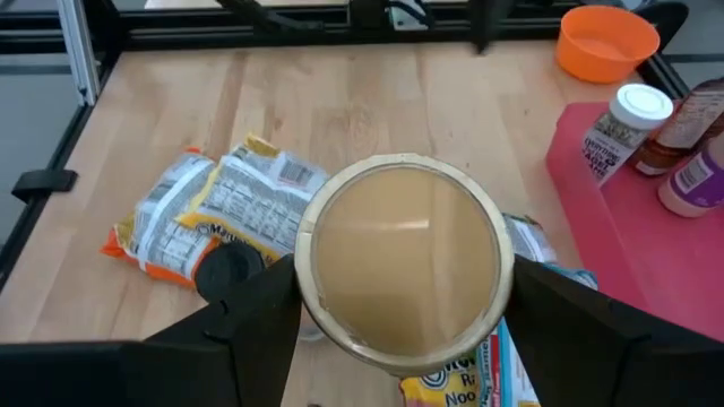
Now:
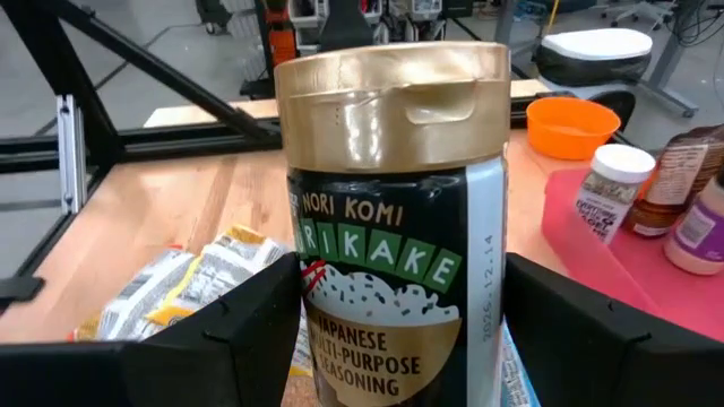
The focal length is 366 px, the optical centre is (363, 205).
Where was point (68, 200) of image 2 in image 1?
[82, 91]
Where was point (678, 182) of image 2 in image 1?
[692, 127]
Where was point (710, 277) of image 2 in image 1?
[693, 220]
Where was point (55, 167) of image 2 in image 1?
[62, 52]
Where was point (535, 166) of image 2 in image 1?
[556, 89]
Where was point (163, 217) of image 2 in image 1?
[178, 116]
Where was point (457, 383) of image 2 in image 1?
moved
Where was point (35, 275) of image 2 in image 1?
[67, 168]
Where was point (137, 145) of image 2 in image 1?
[143, 31]
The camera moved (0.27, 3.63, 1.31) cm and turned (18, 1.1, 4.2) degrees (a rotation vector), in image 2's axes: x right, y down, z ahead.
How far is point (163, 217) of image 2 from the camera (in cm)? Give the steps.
Same point in image 1: (178, 116)
Lens distortion: small
With the camera's turn undone = (178, 116) rotated by (-18, -1.1, -4.2) degrees = (171, 246)
Parallax in y = 246 - 217 = 29 px
Pixels from centre = 246 - 205 = 41 px
Depth = (focal length * move down - pixels from centre * move ahead) / parallax = (366 * 3.63 - 41 * 1.31) / 29 = (1328.58 - 53.71) / 29 = 1274.87 / 29 = 44.0 cm
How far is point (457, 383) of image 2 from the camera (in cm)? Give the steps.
Same point in image 1: it moved, so can't triangulate
Depth by eye ~ 8.4 cm
